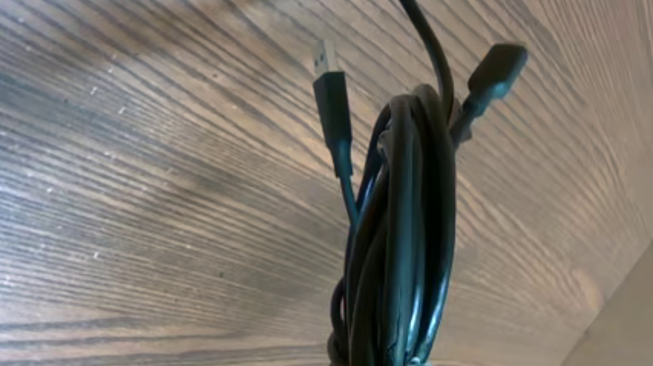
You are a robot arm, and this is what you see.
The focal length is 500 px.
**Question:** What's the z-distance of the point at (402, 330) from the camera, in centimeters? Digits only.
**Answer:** 8

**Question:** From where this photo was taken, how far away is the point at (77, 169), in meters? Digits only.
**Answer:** 0.22

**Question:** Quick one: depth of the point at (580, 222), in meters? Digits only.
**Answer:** 0.55

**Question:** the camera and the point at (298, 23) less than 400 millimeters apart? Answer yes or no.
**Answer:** Yes

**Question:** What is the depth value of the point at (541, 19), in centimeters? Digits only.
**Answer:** 34

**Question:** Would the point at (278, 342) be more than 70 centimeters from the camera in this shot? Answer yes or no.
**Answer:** No

